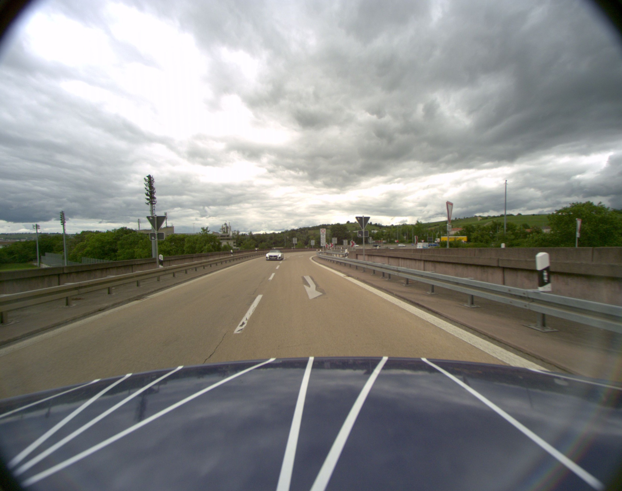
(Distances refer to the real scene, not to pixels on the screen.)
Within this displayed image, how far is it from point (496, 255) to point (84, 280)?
1470 centimetres

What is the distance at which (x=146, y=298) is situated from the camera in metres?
7.57

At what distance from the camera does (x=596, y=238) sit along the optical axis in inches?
1867

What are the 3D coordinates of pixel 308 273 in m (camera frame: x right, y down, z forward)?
(-0.24, 1.56, 13.28)

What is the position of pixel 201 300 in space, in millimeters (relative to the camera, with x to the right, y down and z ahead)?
(-3653, 1715, 7190)

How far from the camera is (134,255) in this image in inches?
2055

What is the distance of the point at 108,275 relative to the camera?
8.24 m

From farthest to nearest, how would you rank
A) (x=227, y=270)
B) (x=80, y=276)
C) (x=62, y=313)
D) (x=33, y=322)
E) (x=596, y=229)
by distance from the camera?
1. (x=596, y=229)
2. (x=227, y=270)
3. (x=80, y=276)
4. (x=62, y=313)
5. (x=33, y=322)

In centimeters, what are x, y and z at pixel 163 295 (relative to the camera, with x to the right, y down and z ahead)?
(-543, 174, 797)

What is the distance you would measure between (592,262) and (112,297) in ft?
49.0

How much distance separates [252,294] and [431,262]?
6279 mm

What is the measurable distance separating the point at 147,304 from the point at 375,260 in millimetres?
10543

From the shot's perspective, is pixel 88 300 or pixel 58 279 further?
pixel 88 300

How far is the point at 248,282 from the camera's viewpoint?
33.8ft

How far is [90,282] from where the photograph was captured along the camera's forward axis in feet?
24.7

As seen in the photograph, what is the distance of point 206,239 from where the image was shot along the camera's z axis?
42956 millimetres

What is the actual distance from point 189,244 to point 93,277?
37.6m

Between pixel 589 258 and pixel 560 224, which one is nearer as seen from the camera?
pixel 589 258

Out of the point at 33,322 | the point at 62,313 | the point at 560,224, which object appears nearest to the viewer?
the point at 33,322

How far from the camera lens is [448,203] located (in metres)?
9.75

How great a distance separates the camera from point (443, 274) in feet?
22.9

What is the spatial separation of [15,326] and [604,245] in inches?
3127

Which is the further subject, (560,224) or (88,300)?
(560,224)
